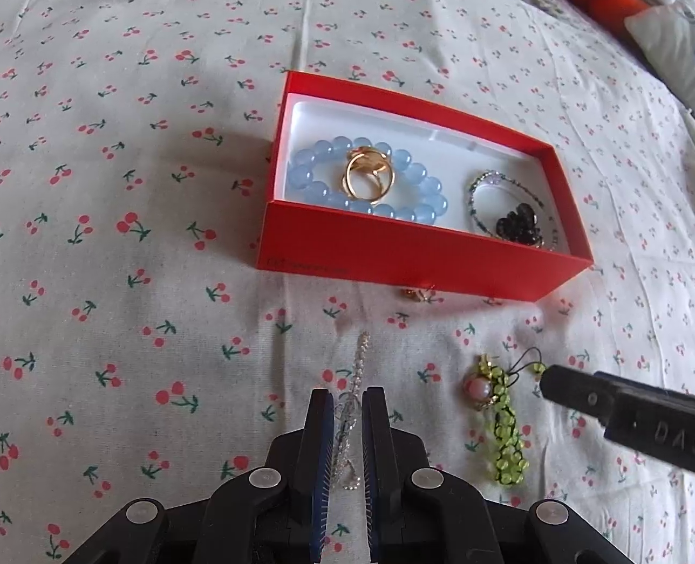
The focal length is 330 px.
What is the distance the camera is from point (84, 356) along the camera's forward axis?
0.149 meters

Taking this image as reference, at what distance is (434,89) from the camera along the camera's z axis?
11.41 inches

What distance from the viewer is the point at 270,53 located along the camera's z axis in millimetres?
267

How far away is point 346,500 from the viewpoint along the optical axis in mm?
159

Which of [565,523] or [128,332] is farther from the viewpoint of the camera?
[128,332]

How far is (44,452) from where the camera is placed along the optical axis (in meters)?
0.127

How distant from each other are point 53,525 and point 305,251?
17.9cm

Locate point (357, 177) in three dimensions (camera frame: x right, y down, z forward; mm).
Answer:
(5, -52, 194)

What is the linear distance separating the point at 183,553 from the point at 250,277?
0.146 metres

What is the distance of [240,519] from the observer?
0.063 metres

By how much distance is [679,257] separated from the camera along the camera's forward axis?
32.2 cm

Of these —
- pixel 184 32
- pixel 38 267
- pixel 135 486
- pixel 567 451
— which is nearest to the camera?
pixel 135 486

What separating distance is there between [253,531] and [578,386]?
0.160 metres

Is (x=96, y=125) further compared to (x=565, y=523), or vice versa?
(x=96, y=125)

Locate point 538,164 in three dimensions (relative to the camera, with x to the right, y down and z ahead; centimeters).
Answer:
(13.0, -8.1, 24.2)

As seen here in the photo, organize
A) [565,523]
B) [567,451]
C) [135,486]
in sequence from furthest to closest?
[567,451], [135,486], [565,523]

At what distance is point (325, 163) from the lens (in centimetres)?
19.0

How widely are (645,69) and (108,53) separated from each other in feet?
2.982

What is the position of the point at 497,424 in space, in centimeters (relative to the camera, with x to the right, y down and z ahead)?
(8.1, 7.7, 19.5)

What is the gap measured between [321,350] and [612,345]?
21.2 centimetres

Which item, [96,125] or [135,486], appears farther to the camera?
[96,125]

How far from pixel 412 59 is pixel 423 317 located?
0.240 metres

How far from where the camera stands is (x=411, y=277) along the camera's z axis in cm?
21.1
